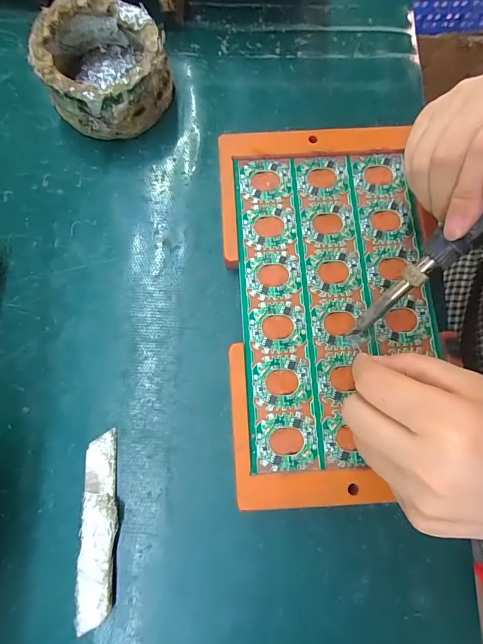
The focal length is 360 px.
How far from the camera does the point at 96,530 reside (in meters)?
0.203

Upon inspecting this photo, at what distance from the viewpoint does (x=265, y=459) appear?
0.681ft

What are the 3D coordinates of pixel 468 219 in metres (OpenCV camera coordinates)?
(0.107, -0.048, 0.169)

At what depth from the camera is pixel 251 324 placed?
0.225m

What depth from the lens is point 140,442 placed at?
21.9cm

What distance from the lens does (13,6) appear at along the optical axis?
274 mm

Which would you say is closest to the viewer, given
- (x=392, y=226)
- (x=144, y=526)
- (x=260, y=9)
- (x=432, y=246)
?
(x=432, y=246)

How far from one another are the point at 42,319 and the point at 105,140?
137 millimetres

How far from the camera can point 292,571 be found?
0.204 meters

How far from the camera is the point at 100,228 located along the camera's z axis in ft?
0.808

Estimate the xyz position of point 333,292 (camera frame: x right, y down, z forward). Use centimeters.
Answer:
(5.9, -1.9, 23.0)

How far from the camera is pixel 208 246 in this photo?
9.76 inches

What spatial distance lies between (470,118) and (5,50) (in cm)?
32.4

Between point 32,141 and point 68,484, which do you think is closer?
point 68,484

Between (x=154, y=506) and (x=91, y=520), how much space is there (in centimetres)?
3.5

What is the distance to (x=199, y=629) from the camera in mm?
198

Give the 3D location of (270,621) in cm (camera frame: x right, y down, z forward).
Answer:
(1.6, 16.6, 19.8)

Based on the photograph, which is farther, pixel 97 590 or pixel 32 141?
pixel 32 141

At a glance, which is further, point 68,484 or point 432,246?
point 68,484

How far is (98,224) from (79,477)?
0.164 metres

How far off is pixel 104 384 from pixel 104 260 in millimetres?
83

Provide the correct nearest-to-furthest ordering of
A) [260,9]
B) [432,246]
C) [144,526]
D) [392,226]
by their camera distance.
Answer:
[432,246] < [144,526] < [392,226] < [260,9]

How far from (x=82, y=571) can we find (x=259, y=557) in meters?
0.098
